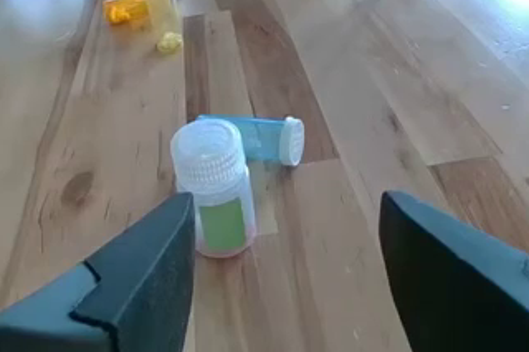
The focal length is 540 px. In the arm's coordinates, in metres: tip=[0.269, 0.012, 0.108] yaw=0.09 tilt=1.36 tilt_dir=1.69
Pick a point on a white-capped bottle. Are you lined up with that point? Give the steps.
White-capped bottle: pixel (214, 202)
Going straight down, the gripper lands: below the picture
Offset right in the picture ≈ -0.033 m
Offset up in the picture ≈ 0.097 m
Picture right, in the arm's axes = (cos(yaw), sin(yaw)) = (cos(0.09), sin(0.09)) = (0.996, 0.090)
Picture up, in the arm's axes = (-sin(yaw), cos(yaw)) = (-0.090, 0.996)
Move = offset right × picture right + offset up × picture up = -0.033 × (0.996, 0.090) + 0.097 × (-0.090, 0.996) = (-0.042, 0.094) m
New position = tip + move = (0.269, 0.012) + (-0.042, 0.094) = (0.227, 0.106) m
Length of the move = √((-0.042)² + 0.094²) = 0.103 m
Lined up (within 0.02 m)? 0.103 ≥ 0.02, so no
